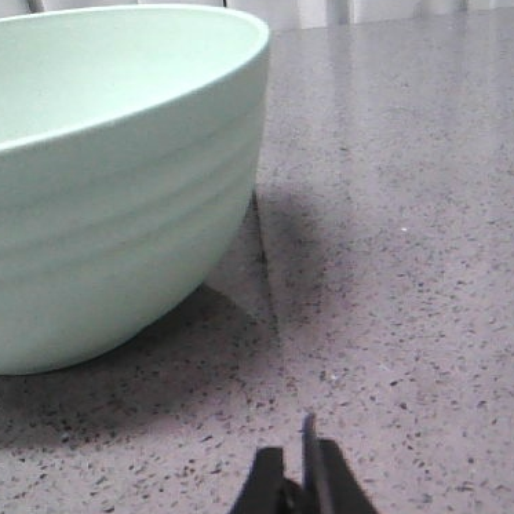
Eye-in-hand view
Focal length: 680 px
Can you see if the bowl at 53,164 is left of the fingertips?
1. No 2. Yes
2
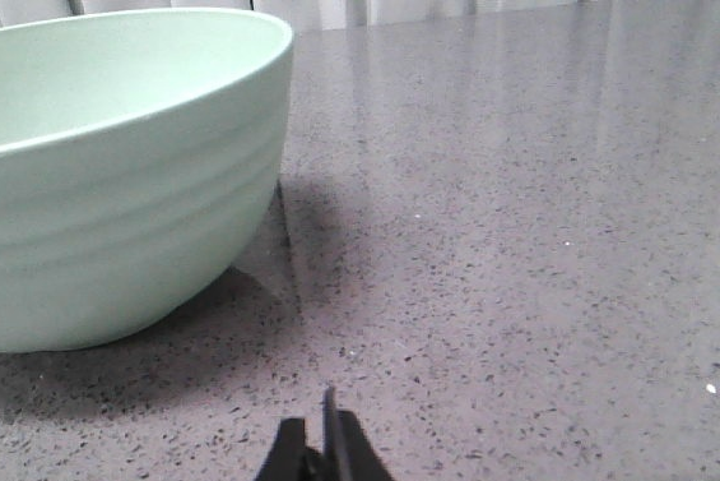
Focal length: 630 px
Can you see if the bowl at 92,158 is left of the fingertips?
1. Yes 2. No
1
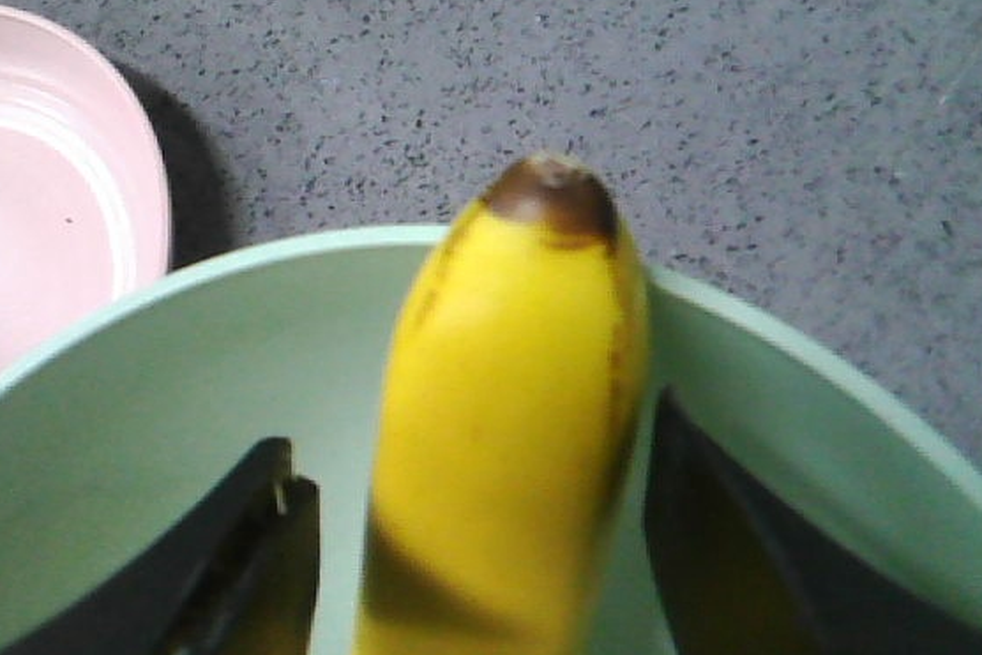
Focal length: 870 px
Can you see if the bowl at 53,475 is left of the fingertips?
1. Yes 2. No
1
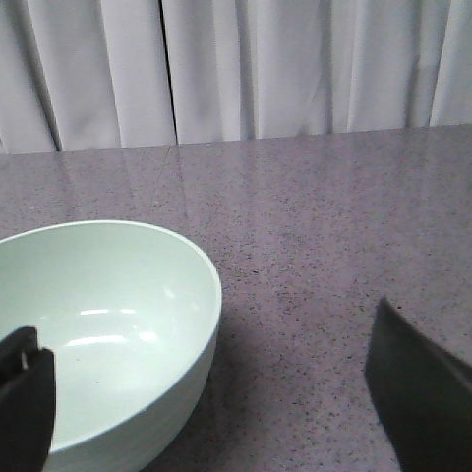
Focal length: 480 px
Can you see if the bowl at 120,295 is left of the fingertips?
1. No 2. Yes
2
